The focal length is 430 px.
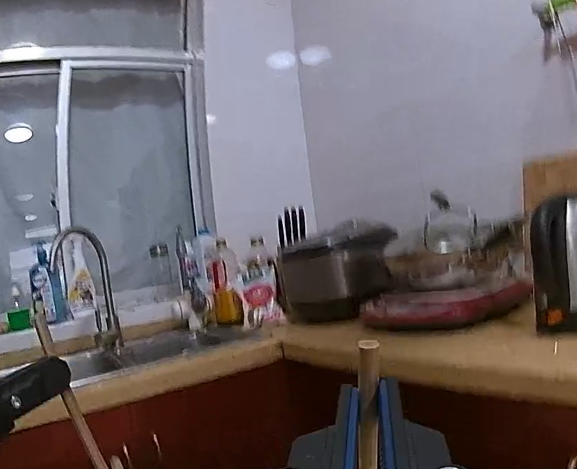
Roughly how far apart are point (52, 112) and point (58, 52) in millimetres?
233

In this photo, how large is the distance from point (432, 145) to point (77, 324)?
125.1 cm

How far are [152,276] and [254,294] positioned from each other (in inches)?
19.10

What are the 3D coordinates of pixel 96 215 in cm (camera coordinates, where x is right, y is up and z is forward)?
(-72.2, 8.7, 149.1)

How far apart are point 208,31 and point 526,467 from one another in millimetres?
1787

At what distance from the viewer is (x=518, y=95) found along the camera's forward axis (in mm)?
987

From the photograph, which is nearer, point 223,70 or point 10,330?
point 10,330

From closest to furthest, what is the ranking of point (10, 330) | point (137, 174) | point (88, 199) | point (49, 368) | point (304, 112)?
point (49, 368)
point (10, 330)
point (88, 199)
point (137, 174)
point (304, 112)

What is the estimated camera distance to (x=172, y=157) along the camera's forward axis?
5.552 feet

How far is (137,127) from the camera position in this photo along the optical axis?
5.371 feet

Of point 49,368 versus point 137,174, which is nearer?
point 49,368

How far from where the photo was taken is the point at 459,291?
31.63 inches

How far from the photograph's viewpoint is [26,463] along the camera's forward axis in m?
0.62

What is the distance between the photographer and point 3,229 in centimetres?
129.6

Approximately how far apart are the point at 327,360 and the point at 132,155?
1.20 meters

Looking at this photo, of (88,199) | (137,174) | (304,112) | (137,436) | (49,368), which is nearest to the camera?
(49,368)

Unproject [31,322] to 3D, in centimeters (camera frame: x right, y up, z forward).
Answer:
(-83.3, -24.1, 116.3)

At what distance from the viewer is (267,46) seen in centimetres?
177.7

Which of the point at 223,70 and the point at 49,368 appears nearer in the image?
the point at 49,368

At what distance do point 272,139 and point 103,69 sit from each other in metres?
0.78

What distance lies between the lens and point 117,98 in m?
1.60

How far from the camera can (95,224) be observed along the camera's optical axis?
1.48 m

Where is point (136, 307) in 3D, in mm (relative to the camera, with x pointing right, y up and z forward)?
(-523, -231, 1376)
